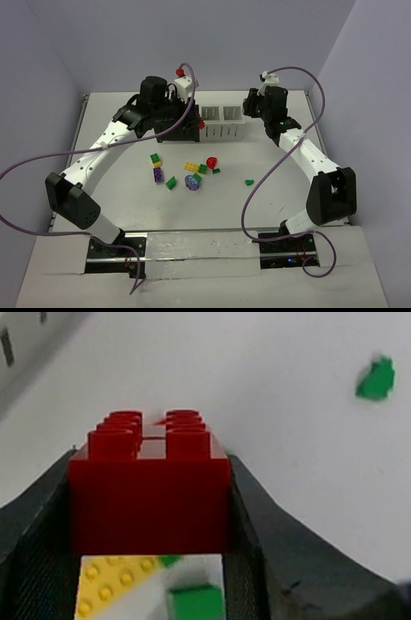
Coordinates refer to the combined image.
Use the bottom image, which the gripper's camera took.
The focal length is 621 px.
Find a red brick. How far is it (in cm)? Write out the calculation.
Position in the image: (149, 478)
Edge pixels: (68, 485), (230, 481)
Span in pixels = √((230 − 68)² + (485 − 481)²) = 162 px
True span ≈ 3.2 cm
Depth = focal length × true span ÷ span in pixels = 621 × 3.2 ÷ 162 = 12.3 cm
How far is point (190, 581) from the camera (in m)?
0.419
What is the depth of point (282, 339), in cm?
47.1
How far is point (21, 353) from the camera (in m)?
0.392
